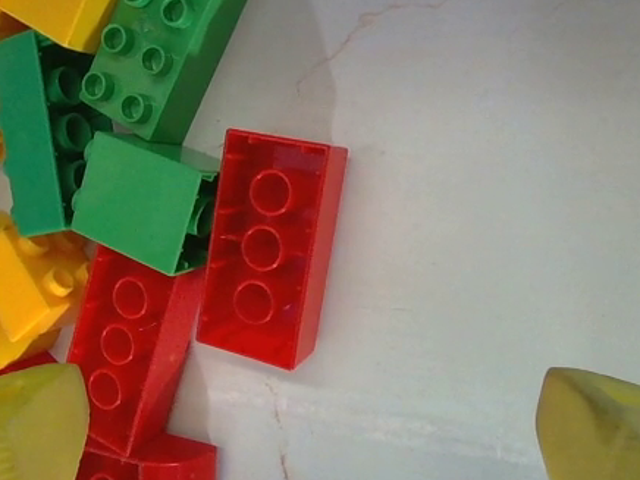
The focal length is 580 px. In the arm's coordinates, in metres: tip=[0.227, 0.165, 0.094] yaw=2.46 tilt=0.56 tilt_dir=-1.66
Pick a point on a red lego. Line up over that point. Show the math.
Red lego: at (269, 247)
Spot straight below the gripper: (405, 298)
Offset right in the picture: about -0.035 m
Offset up in the picture: about 0.015 m
Picture right, in the arm's axes = (cos(yaw), sin(yaw)) = (cos(2.46), sin(2.46)) = (-0.777, 0.630)
Picture up, in the arm's axes = (-sin(yaw), cos(yaw)) = (-0.630, -0.777)
Move = offset right * picture right + offset up * picture up = -0.035 * (-0.777, 0.630) + 0.015 * (-0.630, -0.777) = (0.018, -0.034) m
Goal = tip + move = (0.227, 0.165) + (0.018, -0.034) = (0.245, 0.131) m
Length of the move = sqrt(0.018^2 + (-0.034)^2) = 0.038 m
Already lined up (within 0.02 m)? 0.038 >= 0.02, so no
